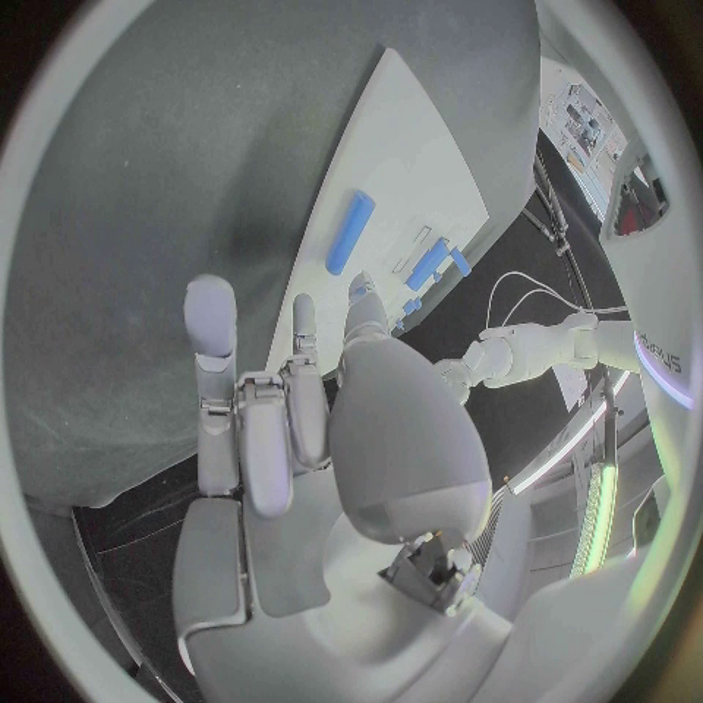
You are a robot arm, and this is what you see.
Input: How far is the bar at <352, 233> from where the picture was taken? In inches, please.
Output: About 4.5 inches.
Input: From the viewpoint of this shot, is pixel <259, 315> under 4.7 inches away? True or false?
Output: False.
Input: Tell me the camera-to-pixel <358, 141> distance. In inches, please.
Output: About 3.1 inches.
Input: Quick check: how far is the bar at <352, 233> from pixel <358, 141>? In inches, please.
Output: About 1.8 inches.
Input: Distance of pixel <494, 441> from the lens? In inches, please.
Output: About 35.0 inches.
